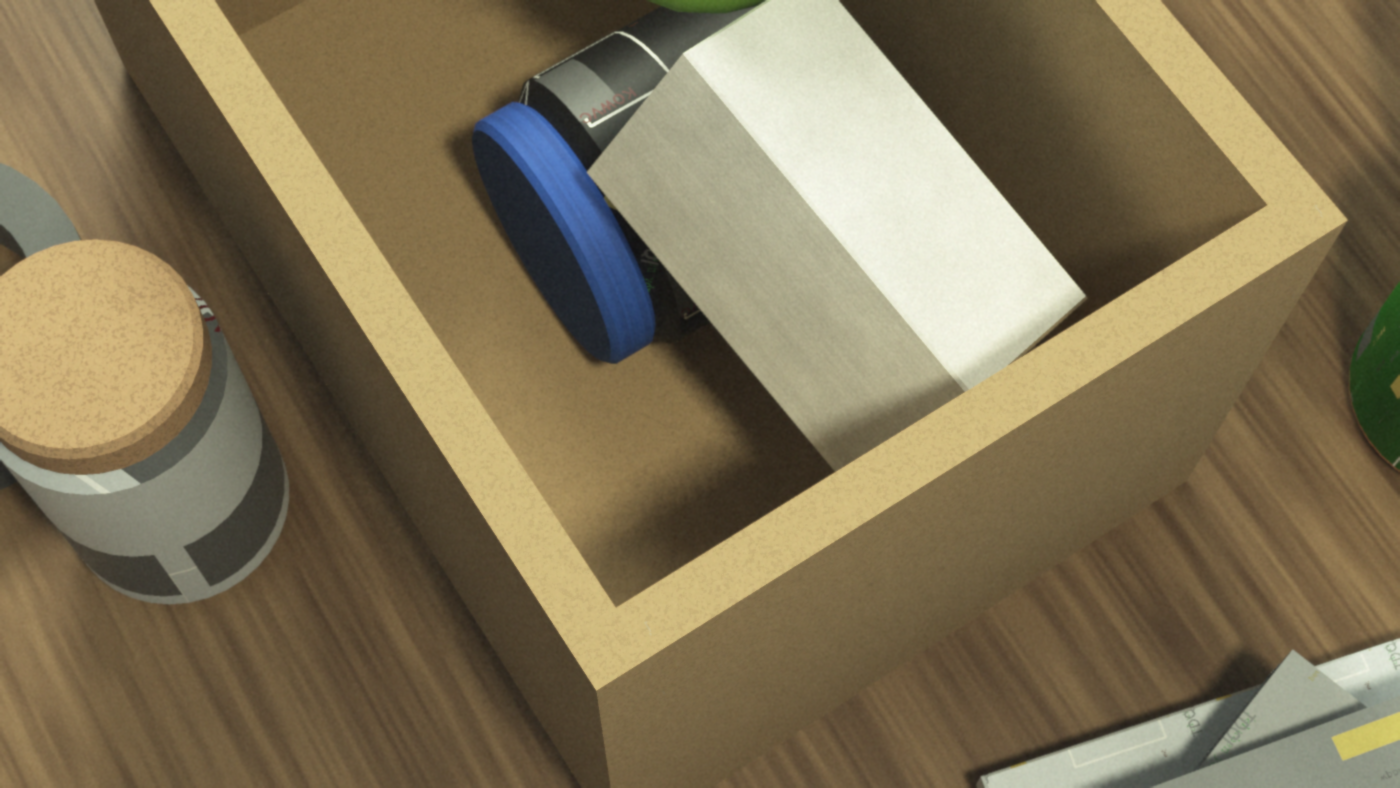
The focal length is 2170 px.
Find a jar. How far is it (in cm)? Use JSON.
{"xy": [135, 423], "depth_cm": 52.4}
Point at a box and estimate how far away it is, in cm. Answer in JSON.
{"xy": [830, 226], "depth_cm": 51.3}
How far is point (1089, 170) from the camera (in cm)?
56.2
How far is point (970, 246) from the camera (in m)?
0.529
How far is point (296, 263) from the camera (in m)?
0.533
